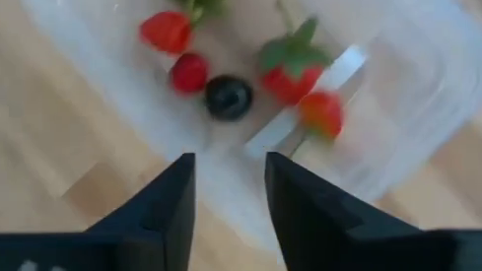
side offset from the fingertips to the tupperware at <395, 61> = Right by 10 cm
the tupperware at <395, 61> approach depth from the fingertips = 8 cm
